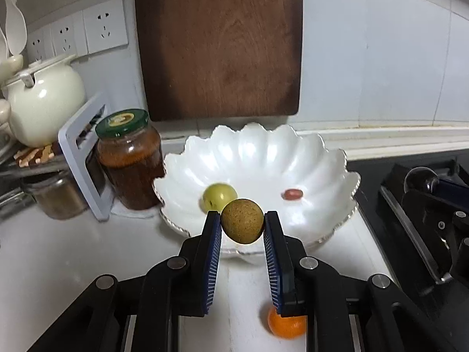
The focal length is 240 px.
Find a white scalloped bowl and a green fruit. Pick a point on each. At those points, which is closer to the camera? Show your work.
White scalloped bowl: pixel (260, 161), depth ≈ 44.0 cm
Green fruit: pixel (217, 195), depth ≈ 31.8 cm
Compare the depths: 31.8 < 44.0
Closer to the camera: green fruit
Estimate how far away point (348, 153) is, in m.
0.476
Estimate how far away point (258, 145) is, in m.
0.447
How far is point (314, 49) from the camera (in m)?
0.388
